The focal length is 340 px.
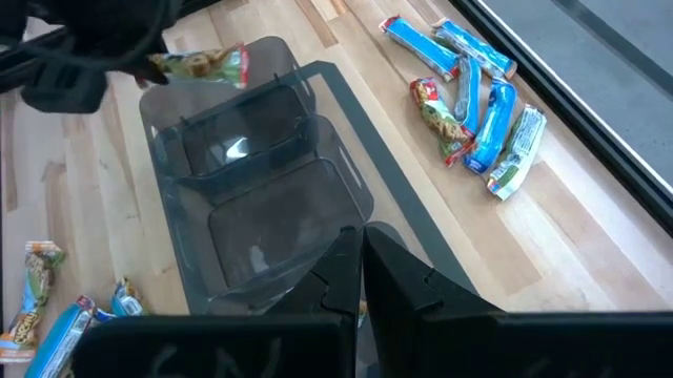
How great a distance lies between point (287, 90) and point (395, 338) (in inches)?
18.24

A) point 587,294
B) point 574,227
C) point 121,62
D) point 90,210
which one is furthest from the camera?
point 90,210

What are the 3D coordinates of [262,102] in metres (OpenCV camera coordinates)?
(-0.103, -0.122, 0.493)

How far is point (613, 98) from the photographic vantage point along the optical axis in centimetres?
136.2

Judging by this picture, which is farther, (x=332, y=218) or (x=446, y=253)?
(x=332, y=218)

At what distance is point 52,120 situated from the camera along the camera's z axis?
534 mm

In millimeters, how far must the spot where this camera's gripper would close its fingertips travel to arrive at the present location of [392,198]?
309

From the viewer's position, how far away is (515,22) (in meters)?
1.585

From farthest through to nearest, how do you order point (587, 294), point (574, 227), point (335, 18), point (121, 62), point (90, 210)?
point (335, 18)
point (90, 210)
point (574, 227)
point (587, 294)
point (121, 62)

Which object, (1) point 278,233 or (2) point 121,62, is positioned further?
(1) point 278,233

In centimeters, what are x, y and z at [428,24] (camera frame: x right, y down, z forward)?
(14.2, -24.5, 51.5)

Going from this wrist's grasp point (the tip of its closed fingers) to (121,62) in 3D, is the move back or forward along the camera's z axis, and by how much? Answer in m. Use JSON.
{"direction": "forward", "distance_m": 0.155}

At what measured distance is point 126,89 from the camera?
21.29 inches

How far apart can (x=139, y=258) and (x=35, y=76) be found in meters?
0.248

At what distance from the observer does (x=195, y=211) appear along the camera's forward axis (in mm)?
432

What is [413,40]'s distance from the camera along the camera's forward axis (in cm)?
47.9

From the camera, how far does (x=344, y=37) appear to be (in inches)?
20.71

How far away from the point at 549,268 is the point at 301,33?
1.539ft

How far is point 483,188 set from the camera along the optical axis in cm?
40.3

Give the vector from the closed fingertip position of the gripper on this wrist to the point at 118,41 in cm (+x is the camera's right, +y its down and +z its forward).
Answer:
(-17.8, -13.2, 15.5)

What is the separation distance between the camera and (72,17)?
0.246m

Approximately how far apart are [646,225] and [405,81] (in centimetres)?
32.2

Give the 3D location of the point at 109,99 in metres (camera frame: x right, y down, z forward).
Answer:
(-0.354, -0.138, 0.537)

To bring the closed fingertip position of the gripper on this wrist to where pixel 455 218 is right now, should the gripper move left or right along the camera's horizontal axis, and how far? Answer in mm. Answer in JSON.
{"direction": "right", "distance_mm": 129}

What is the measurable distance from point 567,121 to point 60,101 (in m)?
0.511

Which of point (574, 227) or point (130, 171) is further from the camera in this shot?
point (130, 171)

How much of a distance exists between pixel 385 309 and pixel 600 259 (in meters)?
0.387
